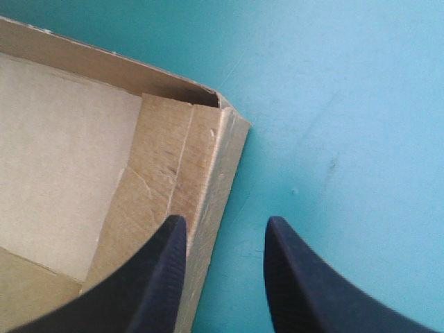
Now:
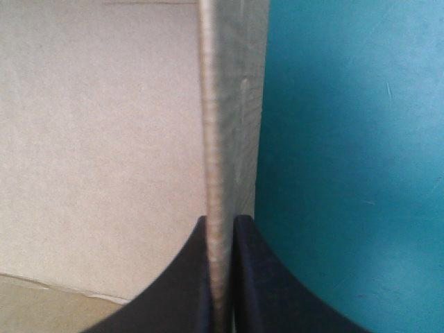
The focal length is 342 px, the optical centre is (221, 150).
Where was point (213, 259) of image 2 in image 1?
moved
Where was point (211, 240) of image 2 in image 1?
moved
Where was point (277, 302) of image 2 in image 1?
on the gripper
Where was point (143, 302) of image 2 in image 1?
on the gripper
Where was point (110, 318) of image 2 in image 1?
on the gripper
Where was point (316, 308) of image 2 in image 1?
on the gripper
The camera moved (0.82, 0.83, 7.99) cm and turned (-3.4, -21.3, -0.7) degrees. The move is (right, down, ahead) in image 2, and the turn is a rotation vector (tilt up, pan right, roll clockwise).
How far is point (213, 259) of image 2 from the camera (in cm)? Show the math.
In image 1: it moved, so can't triangulate
Estimated depth: about 8.8 cm
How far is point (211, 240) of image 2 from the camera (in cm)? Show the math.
In image 1: it moved, so can't triangulate
Estimated depth: about 9.4 cm
